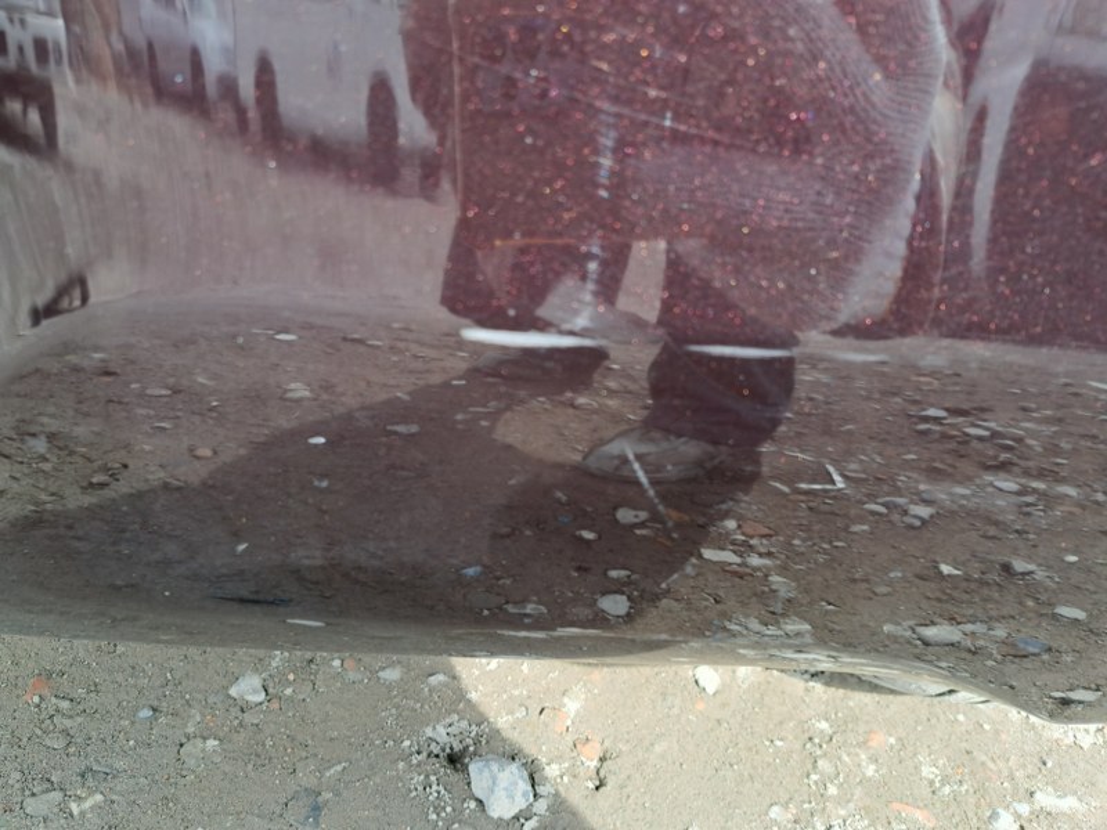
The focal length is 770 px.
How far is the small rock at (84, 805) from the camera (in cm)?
63.8
